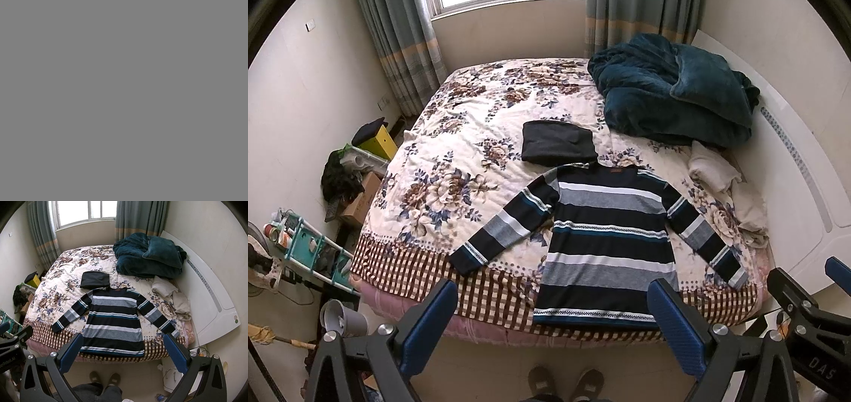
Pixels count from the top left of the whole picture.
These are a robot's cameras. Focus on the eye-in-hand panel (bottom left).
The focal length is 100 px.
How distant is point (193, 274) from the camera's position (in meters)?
0.678

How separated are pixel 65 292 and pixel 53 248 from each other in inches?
53.86

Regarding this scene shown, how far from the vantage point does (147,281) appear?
0.907 metres

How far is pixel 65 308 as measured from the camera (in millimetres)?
671

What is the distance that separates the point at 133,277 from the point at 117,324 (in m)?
0.528

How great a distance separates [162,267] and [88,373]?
4.333 ft

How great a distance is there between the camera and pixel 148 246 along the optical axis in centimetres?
81.2

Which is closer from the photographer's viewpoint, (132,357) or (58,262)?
(132,357)

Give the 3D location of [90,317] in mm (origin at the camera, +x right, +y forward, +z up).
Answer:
(-227, 623, -80)

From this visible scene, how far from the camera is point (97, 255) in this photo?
3.798ft

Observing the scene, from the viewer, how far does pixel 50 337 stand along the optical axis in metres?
0.512

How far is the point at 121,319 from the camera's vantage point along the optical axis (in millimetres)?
645

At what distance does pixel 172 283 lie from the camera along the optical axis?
0.936m

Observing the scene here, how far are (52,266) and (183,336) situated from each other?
6.018ft

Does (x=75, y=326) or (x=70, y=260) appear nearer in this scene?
(x=75, y=326)

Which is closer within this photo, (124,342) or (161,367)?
(124,342)

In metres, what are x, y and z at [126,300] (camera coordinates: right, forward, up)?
(0.025, 0.729, 0.037)

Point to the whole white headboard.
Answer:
[217, 297]
